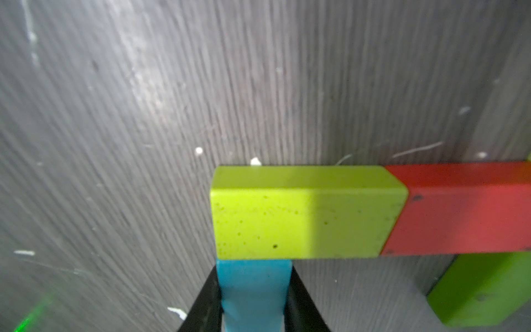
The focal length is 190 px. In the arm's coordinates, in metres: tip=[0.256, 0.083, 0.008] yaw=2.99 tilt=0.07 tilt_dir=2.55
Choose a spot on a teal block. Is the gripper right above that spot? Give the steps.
Teal block: at (254, 299)
Where the gripper would land: (256, 273)
Offset right in the image ≈ -0.002 m
Offset up in the image ≈ 0.006 m (measured in the arm's xy plane; from this camera angle, the point appears below the landing spot)
Image right, in the arm's axes = (cos(yaw), sin(yaw)) = (cos(2.99), sin(2.99)) = (-0.989, 0.151)
Image up, in the arm's axes = (-sin(yaw), cos(yaw)) = (-0.151, -0.989)
Move = offset right × image right + offset up × image up = -0.002 × (-0.989, 0.151) + 0.006 × (-0.151, -0.989) = (0.001, -0.006) m
Goal = tip + move = (0.256, 0.083) + (0.001, -0.006) = (0.257, 0.077) m
Length of the move = √(0.001² + (-0.006)²) = 0.006 m
Lined up (within 0.02 m)? 0.006 < 0.02, so yes
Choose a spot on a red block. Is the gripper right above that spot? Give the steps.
Red block: at (460, 206)
Where the gripper would land: (256, 273)
Offset right in the image ≈ 0.062 m
Offset up in the image ≈ 0.053 m
Image right, in the arm's axes = (cos(yaw), sin(yaw)) = (cos(2.99), sin(2.99)) = (-0.989, 0.151)
Image up, in the arm's axes = (-sin(yaw), cos(yaw)) = (-0.151, -0.989)
Move = offset right × image right + offset up × image up = 0.062 × (-0.989, 0.151) + 0.053 × (-0.151, -0.989) = (-0.069, -0.043) m
Goal = tip + move = (0.256, 0.083) + (-0.069, -0.043) = (0.187, 0.040) m
Length of the move = √((-0.069)² + (-0.043)²) = 0.081 m
Lined up (within 0.02 m)? 0.081 ≥ 0.02, so no
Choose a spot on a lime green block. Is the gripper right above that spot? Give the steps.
Lime green block: at (302, 213)
Where the gripper would land: (256, 273)
Offset right in the image ≈ 0.013 m
Offset up in the image ≈ 0.050 m
Image right, in the arm's axes = (cos(yaw), sin(yaw)) = (cos(2.99), sin(2.99)) = (-0.989, 0.151)
Image up, in the arm's axes = (-sin(yaw), cos(yaw)) = (-0.151, -0.989)
Move = offset right × image right + offset up × image up = 0.013 × (-0.989, 0.151) + 0.050 × (-0.151, -0.989) = (-0.020, -0.047) m
Goal = tip + move = (0.256, 0.083) + (-0.020, -0.047) = (0.236, 0.036) m
Length of the move = √((-0.020)² + (-0.047)²) = 0.051 m
Lined up (within 0.02 m)? 0.051 ≥ 0.02, so no
